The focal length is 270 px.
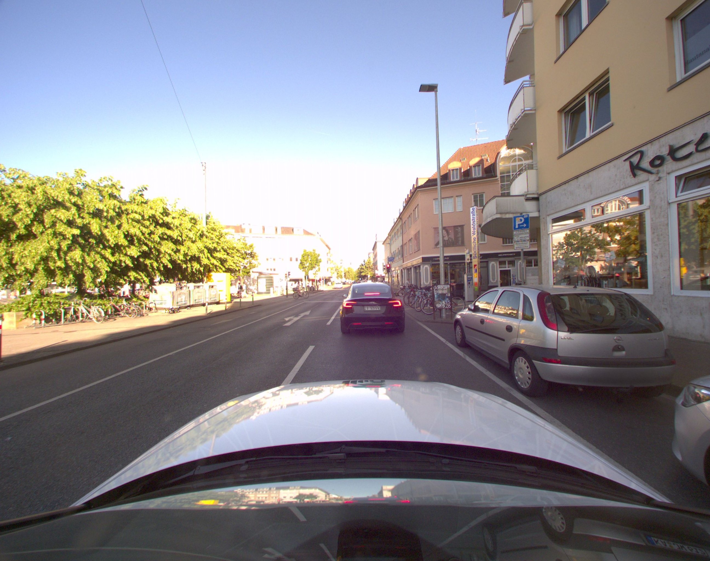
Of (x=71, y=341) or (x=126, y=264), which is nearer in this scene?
(x=71, y=341)

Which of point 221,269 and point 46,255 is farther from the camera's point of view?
point 221,269

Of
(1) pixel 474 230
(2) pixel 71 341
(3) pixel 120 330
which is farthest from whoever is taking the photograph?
(1) pixel 474 230

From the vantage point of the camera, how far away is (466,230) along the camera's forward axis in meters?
27.0

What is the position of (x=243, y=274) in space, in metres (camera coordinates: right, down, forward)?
(-15.45, -0.61, 35.19)

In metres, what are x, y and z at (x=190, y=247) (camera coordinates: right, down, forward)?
(-11.14, -2.05, 17.43)

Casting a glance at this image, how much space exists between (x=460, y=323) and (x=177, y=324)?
1126cm

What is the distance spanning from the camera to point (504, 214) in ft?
32.4

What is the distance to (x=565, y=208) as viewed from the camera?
28.2 ft

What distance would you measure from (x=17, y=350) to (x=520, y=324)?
11866mm

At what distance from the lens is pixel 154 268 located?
16.0 m

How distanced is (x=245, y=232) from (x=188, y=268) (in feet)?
220

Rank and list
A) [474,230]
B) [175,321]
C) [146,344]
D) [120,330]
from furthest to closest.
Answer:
[474,230], [175,321], [120,330], [146,344]

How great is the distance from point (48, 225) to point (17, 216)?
1.28 m

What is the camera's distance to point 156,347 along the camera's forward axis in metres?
6.79

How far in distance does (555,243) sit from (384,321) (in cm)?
707

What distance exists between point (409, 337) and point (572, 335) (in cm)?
408

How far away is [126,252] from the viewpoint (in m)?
13.2

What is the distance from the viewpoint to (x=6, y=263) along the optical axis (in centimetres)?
1011

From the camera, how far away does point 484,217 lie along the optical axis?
11.6m

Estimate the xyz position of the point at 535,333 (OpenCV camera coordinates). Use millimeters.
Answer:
(2193, 675, 3318)

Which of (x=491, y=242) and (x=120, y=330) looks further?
(x=491, y=242)

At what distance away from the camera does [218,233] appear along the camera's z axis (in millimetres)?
21333
